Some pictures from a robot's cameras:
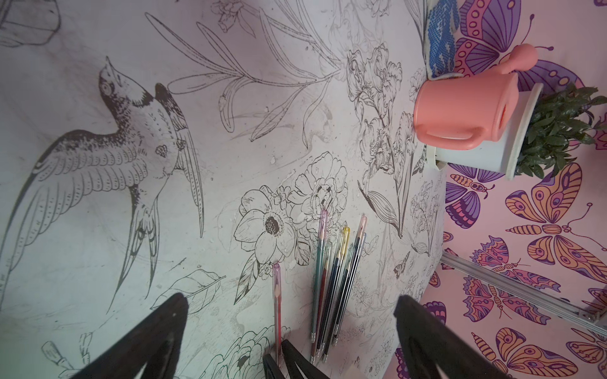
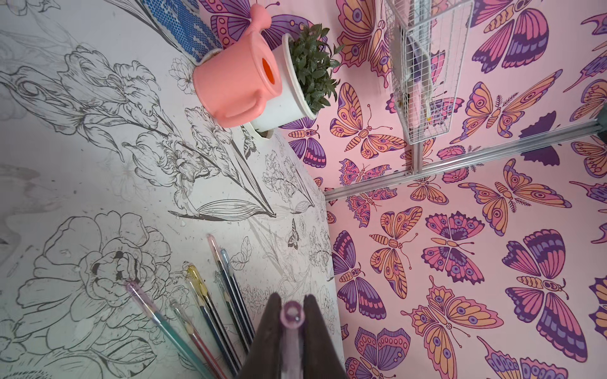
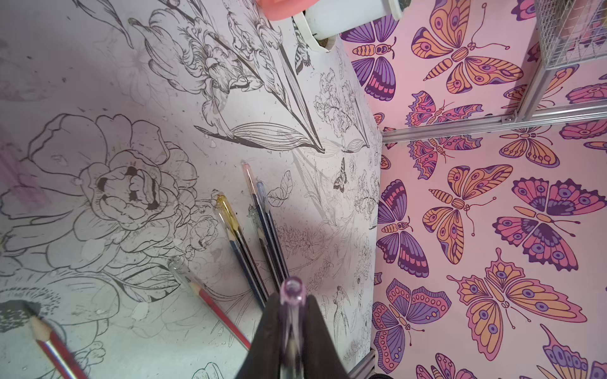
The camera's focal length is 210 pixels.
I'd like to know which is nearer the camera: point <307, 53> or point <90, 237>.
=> point <90, 237>
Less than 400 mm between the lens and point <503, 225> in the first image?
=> no
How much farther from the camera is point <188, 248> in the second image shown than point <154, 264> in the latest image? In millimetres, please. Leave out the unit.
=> 95
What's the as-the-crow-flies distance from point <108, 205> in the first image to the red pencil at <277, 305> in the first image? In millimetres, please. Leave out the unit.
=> 203
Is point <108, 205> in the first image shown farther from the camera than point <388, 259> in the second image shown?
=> no
